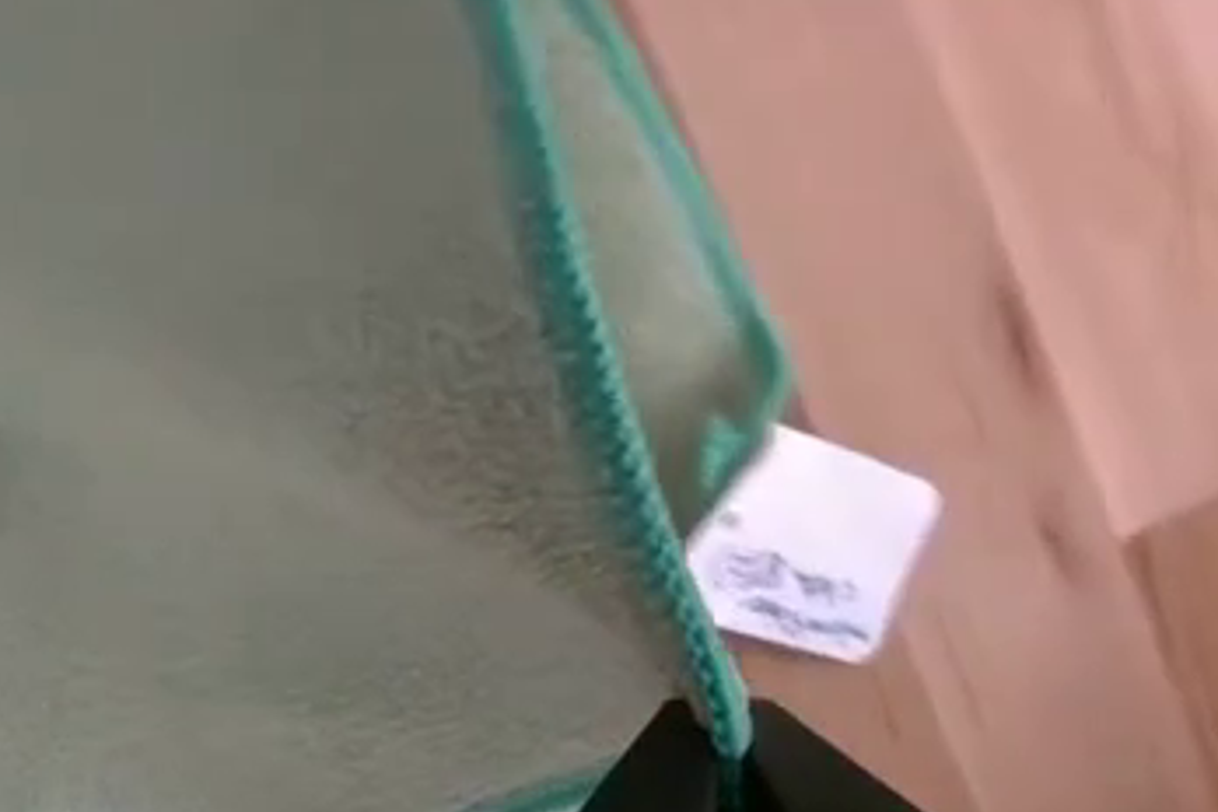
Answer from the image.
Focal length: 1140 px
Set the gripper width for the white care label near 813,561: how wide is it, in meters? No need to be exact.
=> 0.04 m
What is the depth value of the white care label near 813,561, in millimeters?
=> 202 mm
